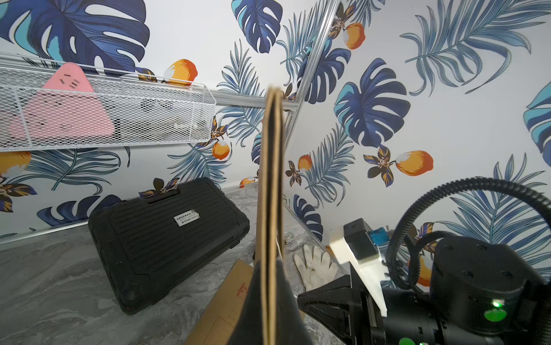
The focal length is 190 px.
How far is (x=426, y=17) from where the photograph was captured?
1.694 ft

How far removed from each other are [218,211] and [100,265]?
1.025 feet

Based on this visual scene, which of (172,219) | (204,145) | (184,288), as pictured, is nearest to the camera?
(184,288)

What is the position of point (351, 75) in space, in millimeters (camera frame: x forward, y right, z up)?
(687, 286, 291)

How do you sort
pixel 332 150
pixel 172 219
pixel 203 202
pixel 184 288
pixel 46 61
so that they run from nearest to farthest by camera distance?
pixel 46 61, pixel 184 288, pixel 172 219, pixel 203 202, pixel 332 150

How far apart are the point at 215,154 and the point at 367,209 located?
23.56 inches

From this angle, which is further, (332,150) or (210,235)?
(332,150)

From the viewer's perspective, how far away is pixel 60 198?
20.26 inches

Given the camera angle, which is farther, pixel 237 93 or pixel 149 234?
pixel 237 93

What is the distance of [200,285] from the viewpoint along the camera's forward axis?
51.6cm

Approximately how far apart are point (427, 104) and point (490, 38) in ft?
0.528

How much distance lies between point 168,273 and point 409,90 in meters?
0.780

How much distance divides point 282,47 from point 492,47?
0.541 meters

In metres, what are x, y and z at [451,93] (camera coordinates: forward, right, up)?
(0.490, 0.460, 0.166)

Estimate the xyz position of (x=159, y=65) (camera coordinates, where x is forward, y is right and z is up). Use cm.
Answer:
(48.4, -28.2, 22.9)

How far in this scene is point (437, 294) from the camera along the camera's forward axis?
21.1cm

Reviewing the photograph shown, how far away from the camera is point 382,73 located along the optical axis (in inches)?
23.98

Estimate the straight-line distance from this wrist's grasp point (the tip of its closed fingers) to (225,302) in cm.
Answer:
51.3

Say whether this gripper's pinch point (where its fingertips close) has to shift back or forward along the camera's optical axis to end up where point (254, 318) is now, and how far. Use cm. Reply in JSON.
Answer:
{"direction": "back", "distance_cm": 3.2}

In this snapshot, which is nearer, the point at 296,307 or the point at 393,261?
the point at 296,307

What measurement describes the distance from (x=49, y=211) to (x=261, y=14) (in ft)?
2.557

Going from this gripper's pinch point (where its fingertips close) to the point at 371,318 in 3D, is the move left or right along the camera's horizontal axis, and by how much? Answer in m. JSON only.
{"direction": "right", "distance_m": 0.117}

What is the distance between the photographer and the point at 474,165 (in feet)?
1.537

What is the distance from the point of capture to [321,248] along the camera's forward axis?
0.768 meters

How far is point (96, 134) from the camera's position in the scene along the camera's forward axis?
34.9 cm

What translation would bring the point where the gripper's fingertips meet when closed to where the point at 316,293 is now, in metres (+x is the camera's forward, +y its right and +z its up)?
(0.183, 0.065, -0.125)

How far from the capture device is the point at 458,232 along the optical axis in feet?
1.643
